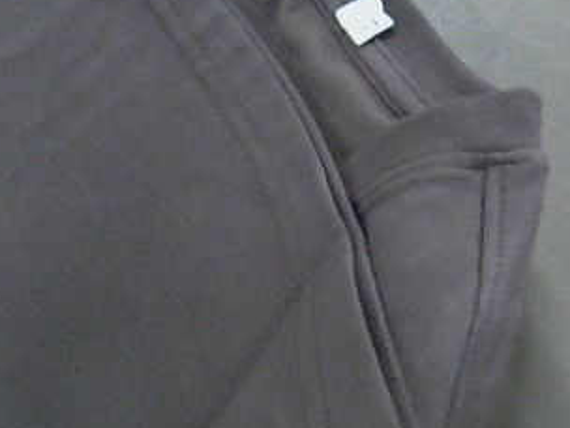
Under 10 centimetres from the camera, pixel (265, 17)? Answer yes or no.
no
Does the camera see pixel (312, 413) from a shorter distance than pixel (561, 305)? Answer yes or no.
yes
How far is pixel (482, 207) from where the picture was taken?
21.0 centimetres
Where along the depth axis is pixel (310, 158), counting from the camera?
24.4 centimetres
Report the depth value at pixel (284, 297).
23.2 centimetres
